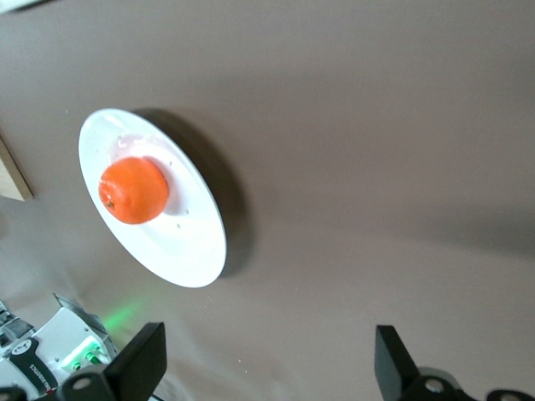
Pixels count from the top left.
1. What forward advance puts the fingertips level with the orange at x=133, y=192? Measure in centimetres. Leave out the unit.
20.9
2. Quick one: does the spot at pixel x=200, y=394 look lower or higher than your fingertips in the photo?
lower
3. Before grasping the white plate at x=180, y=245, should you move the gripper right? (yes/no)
no
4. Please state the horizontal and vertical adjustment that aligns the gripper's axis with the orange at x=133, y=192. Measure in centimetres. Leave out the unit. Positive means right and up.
[-15.5, 4.8]
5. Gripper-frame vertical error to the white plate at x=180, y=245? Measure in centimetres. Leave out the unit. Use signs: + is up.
-2.4
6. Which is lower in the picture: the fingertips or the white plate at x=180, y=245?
the fingertips
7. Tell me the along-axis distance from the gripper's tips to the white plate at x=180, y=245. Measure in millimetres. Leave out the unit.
275
